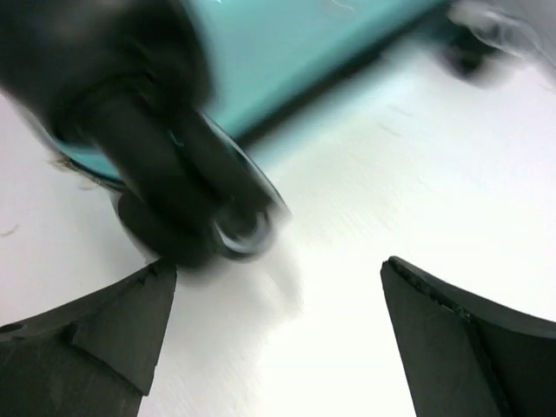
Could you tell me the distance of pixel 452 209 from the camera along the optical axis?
1.137ft

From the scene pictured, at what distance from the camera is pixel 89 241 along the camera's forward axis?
1.022 feet

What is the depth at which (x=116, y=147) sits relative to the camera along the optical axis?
0.482ft

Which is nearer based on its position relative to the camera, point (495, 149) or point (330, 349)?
point (330, 349)

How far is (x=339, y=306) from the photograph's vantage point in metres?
0.32

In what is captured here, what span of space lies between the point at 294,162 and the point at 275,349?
17.9 cm

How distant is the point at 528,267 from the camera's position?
34.5cm

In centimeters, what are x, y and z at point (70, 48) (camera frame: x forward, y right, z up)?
(13.1, -8.1, 6.2)

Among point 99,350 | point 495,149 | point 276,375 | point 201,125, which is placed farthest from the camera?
point 495,149

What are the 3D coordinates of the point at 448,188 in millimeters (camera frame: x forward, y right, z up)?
(350, 175, 19)

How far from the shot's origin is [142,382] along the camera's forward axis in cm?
11.2

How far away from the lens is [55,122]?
14.4 cm

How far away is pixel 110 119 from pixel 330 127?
0.809 ft

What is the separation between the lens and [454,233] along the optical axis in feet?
1.12

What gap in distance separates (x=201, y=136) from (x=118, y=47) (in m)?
0.05

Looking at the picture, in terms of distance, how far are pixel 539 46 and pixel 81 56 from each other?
0.48m

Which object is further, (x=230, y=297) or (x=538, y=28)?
(x=538, y=28)

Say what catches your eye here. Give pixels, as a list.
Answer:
- black wheel [217,221]
